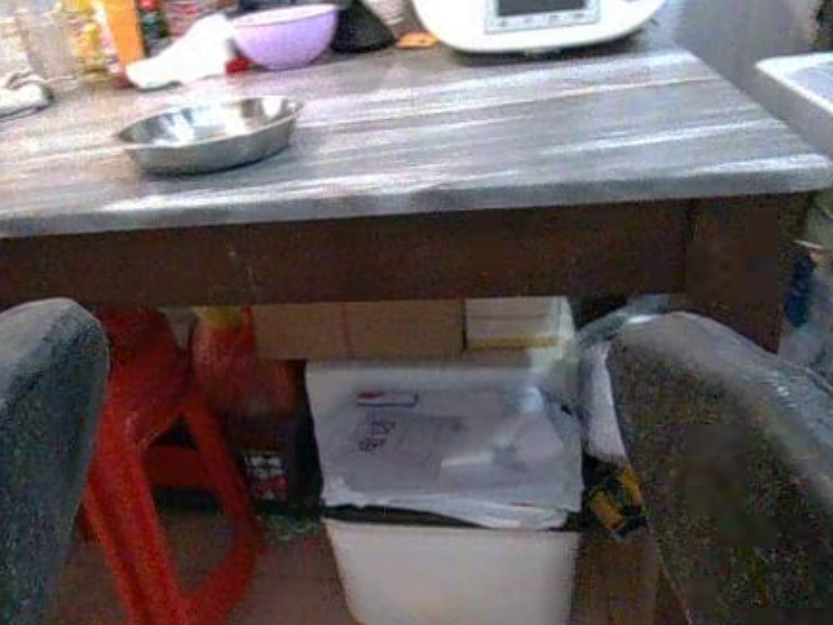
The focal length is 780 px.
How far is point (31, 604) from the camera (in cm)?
7.6
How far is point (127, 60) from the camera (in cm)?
100.3
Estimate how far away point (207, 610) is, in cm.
101.0
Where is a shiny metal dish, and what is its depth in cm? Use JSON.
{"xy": [218, 150], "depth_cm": 56.8}
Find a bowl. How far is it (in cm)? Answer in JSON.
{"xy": [277, 37], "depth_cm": 94.0}
